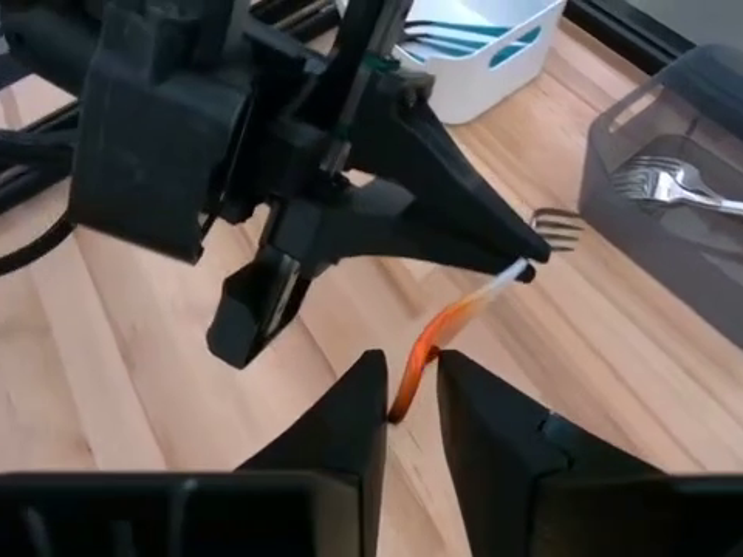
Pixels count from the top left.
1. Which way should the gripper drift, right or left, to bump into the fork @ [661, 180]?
right
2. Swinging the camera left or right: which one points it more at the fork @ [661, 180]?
right
